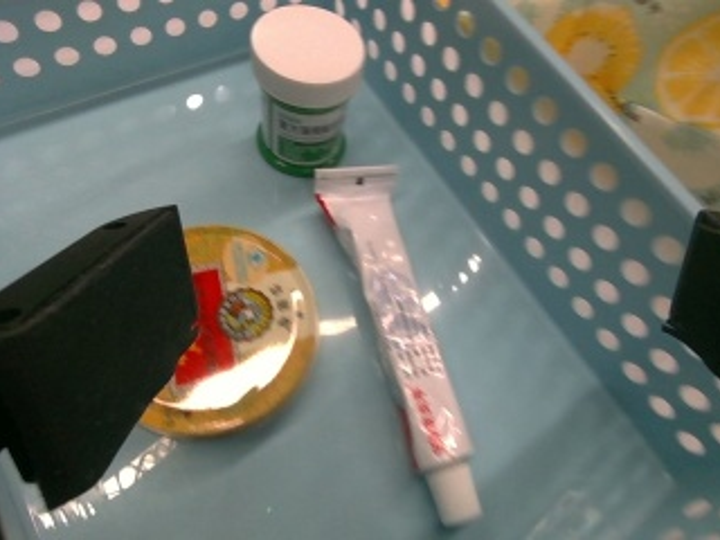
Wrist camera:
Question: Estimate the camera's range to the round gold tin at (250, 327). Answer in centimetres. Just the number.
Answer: 16.3

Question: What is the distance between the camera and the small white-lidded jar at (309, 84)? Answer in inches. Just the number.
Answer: 6.7

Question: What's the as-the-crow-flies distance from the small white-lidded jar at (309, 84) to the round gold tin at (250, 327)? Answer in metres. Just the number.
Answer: 0.085

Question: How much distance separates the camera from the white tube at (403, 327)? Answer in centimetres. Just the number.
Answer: 17.2

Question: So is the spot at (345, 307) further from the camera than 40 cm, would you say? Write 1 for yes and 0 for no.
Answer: 0

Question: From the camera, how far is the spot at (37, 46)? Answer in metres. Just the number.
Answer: 0.198

